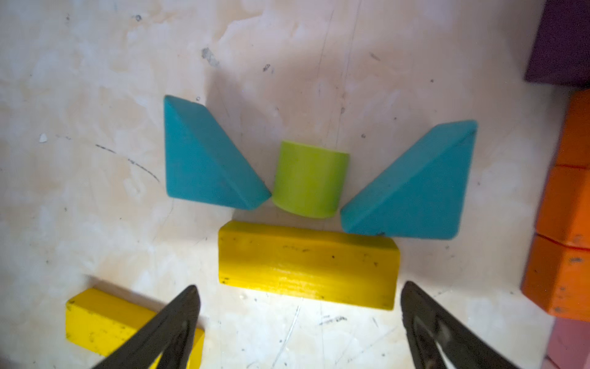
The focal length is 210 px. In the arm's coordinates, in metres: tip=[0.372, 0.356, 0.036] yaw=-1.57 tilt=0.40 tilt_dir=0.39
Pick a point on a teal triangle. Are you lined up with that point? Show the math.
Teal triangle: at (210, 173)
Where the gripper would land: (300, 288)
Offset right in the picture ≈ -0.036 m
Offset up in the picture ≈ 0.055 m
Picture right, in the arm's axes = (cos(yaw), sin(yaw)) = (cos(-1.57), sin(-1.57)) = (0.001, -1.000)
Picture up, in the arm's axes = (-sin(yaw), cos(yaw)) = (1.000, 0.001)
Move = offset right × picture right + offset up × picture up = -0.036 × (0.001, -1.000) + 0.055 × (1.000, 0.001) = (0.055, 0.036) m
Target = tip + move = (0.372, 0.356) + (0.055, 0.036) = (0.427, 0.392) m
Distance to move = √(0.055² + 0.036²) = 0.066 m
Lined up (within 0.02 m)? 0.066 ≥ 0.02, so no
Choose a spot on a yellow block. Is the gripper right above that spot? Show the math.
Yellow block: at (335, 267)
Where the gripper would land: (300, 288)
Offset right in the picture ≈ 0.017 m
Offset up in the picture ≈ 0.012 m
Picture right, in the arm's axes = (cos(yaw), sin(yaw)) = (cos(-1.57), sin(-1.57)) = (0.001, -1.000)
Picture up, in the arm's axes = (-sin(yaw), cos(yaw)) = (1.000, 0.001)
Move = offset right × picture right + offset up × picture up = 0.017 × (0.001, -1.000) + 0.012 × (1.000, 0.001) = (0.012, -0.017) m
Target = tip + move = (0.372, 0.356) + (0.012, -0.017) = (0.384, 0.339) m
Distance to move = √(0.012² + (-0.017)²) = 0.021 m
Lined up (within 0.02 m)? 0.021 ≥ 0.02, so no
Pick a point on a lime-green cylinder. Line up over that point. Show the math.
Lime-green cylinder: at (310, 176)
Where the gripper would land: (300, 288)
Offset right in the picture ≈ 0.005 m
Offset up in the picture ≈ 0.054 m
Picture right, in the arm's axes = (cos(yaw), sin(yaw)) = (cos(-1.57), sin(-1.57)) = (0.001, -1.000)
Picture up, in the arm's axes = (-sin(yaw), cos(yaw)) = (1.000, 0.001)
Move = offset right × picture right + offset up × picture up = 0.005 × (0.001, -1.000) + 0.054 × (1.000, 0.001) = (0.054, -0.005) m
Target = tip + move = (0.372, 0.356) + (0.054, -0.005) = (0.426, 0.351) m
Distance to move = √(0.054² + (-0.005)²) = 0.054 m
Lined up already (within 0.02 m)? 0.054 ≥ 0.02, so no
